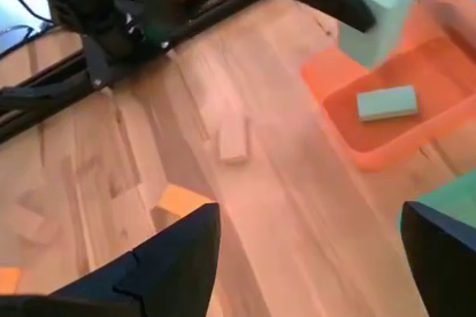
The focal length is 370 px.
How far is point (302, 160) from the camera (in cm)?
42.3
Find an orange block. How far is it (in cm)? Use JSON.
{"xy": [2, 280], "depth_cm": 44.1}
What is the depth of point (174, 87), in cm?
51.7
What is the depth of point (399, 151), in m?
0.382
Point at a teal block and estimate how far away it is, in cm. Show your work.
Position in the image: (389, 102)
Opposite edges: (358, 107), (415, 99)
Size in the image = sqrt((415 - 358)^2 + (107 - 99)^2) = 58 px
Real size: about 6.1 cm
Depth = focal length * real size / size in the image = 370 * 6.1 / 58 = 38.9 cm
